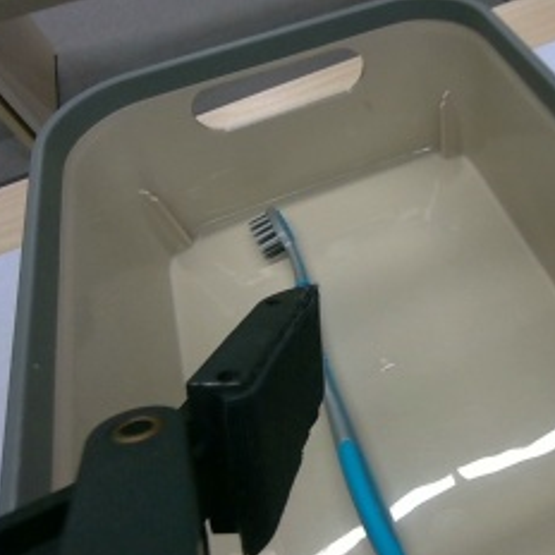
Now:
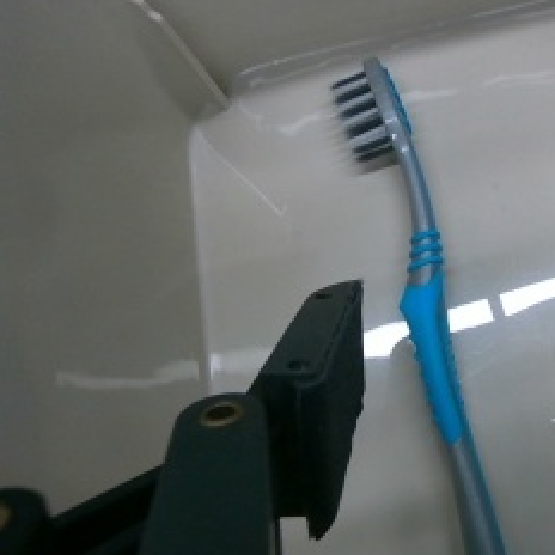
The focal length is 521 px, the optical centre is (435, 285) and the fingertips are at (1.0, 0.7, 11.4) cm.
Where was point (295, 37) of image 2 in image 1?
[228, 201]
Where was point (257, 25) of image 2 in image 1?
[207, 197]
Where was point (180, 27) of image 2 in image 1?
[168, 204]
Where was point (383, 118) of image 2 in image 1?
[277, 234]
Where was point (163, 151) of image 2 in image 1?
[156, 270]
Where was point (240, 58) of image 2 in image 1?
[200, 217]
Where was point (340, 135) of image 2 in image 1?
[255, 247]
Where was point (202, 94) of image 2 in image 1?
[177, 239]
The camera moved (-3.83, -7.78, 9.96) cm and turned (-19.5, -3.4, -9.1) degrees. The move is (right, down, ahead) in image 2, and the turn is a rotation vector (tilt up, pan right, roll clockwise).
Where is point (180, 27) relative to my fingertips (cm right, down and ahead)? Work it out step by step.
In image 1: (168, 204)
Lens distortion: small
Corrected for the turn = (168, 204) rotated by (19.5, 3.4, 9.1) degrees = (206, -36)
Parallax in y = -36 − 27 = -63 px
Pixels from centre = -36 − 285 = -321 px
Depth = (focal length × move down − pixels from centre × move ahead) ÷ parallax = (521 × (-7.78) − (-321) × 9.96) ÷ (-63) = (-4053.38 − (-3197.16)) ÷ (-63) = -856.22 ÷ (-63) = 13.6 cm
Right of the camera = (x − centre x) × depth ÷ focal length = (180 − 435) × 13.6 ÷ 521 = -6.7 cm
Down from the camera = (y − centre y) × depth ÷ focal length = (27 − 285) × 13.6 ÷ 521 = -6.7 cm
Offset = (right, down, depth) − fingertips = (-6.7, -6.7, 13.6) − (1.0, 0.7, 11.4) = (-7.7, -7.4, 2.2) cm
Between the fingers? no
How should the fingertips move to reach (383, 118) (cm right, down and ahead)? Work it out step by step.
In image 1: (277, 234)
Lens distortion: small
Corrected for the turn = (277, 234) rotated by (19.5, 3.4, 9.1) degrees = (321, 19)
Parallax in y = 19 − 118 = -99 px
Pixels from centre = 19 − 285 = -266 px
Depth = (focal length × move down − pixels from centre × move ahead) ÷ parallax = (521 × (-7.78) − (-266) × 9.96) ÷ (-99) = (-4053.38 − (-2649.36)) ÷ (-99) = -1404.02 ÷ (-99) = 14.2 cm
Right of the camera = (x − centre x) × depth ÷ focal length = (383 − 435) × 14.2 ÷ 521 = -1.4 cm
Down from the camera = (y − centre y) × depth ÷ focal length = (118 − 285) × 14.2 ÷ 521 = -4.6 cm
Offset = (right, down, depth) − fingertips = (-1.4, -4.6, 14.2) − (1.0, 0.7, 11.4) = (-2.4, -5.3, 2.8) cm
Between the fingers? no
